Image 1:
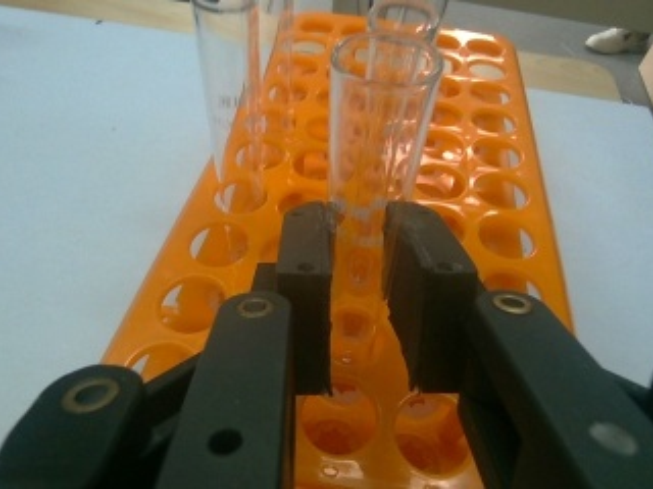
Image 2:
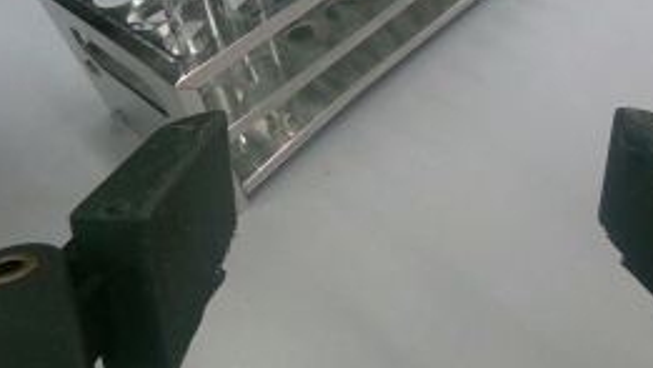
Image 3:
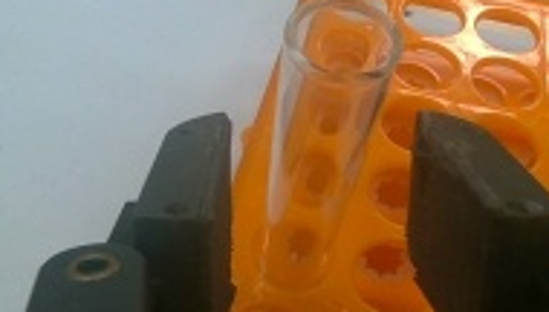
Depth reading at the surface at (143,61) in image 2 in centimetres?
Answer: Around 18.3 cm.
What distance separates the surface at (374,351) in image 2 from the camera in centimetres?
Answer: Around 18.6 cm.
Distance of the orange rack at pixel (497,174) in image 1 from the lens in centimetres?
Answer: Around 16.5 cm.
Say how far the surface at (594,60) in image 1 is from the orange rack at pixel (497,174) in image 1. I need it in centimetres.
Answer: Around 216.6 cm.
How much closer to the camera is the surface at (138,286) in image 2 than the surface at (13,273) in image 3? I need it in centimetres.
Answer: 10.9 cm.
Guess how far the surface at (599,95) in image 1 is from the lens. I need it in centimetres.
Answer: Around 34.5 cm.
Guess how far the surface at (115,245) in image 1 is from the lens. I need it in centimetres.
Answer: Around 19.8 cm.
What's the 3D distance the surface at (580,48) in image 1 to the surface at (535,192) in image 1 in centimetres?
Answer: Around 221.1 cm.
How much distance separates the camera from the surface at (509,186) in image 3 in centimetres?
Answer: Around 7.7 cm.
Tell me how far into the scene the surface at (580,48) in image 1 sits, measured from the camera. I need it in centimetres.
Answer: Around 192.5 cm.
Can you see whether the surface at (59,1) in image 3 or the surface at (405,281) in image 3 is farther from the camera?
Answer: The surface at (59,1) in image 3.
